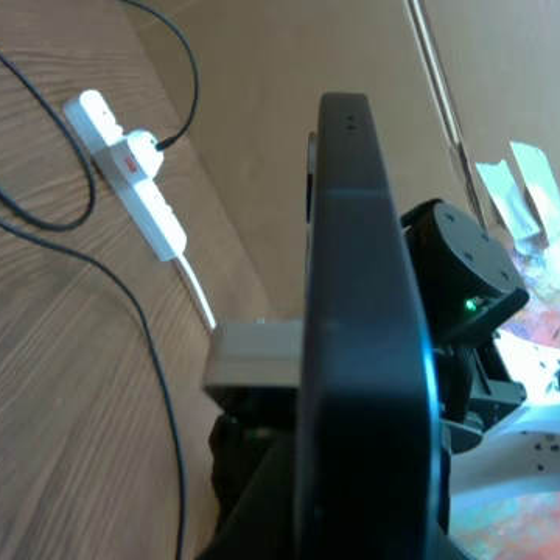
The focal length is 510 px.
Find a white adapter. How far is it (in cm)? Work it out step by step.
Position in the image: (125, 154)
Opposite edges: (85, 91), (186, 241)
Size in the image = sqrt((186 - 85)^2 + (241 - 91)^2) = 181 px
Physical size ≈ 20.0 cm
Depth = focal length * physical size / size in the image = 510 * 20.0 / 181 = 56.4 cm
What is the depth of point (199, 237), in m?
0.768
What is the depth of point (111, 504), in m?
0.384
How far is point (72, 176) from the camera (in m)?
0.500
